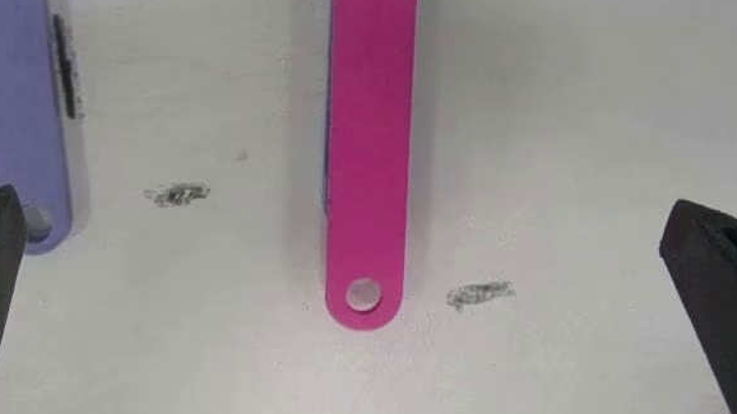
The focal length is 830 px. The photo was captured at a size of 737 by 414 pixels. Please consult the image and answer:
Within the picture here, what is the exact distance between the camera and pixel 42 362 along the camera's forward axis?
0.710 feet

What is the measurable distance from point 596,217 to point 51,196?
0.473 ft

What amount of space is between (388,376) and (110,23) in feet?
0.394

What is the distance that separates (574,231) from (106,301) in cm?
12.8

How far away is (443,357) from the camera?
231 millimetres

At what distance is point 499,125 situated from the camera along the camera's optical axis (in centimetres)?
22.3

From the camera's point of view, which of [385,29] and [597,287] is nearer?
[385,29]

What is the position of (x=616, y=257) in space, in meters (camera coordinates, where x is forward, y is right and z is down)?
(0.233, 0.067, 0.014)

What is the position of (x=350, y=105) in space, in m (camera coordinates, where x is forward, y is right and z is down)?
(0.205, -0.005, -0.025)

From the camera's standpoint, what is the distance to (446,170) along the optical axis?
8.77 inches

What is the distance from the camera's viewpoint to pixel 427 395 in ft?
0.761

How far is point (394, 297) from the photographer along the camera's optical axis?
0.214m

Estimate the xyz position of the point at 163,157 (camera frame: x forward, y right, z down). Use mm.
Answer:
(213, -54, -13)

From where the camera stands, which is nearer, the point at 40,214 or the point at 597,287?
the point at 40,214

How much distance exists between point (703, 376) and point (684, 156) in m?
0.064

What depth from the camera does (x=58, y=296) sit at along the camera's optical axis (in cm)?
21.4

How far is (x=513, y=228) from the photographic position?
228mm

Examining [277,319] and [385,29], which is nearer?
[385,29]

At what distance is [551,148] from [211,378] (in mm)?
111

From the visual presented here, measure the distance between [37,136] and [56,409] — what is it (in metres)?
0.077

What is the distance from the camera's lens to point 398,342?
0.229 m
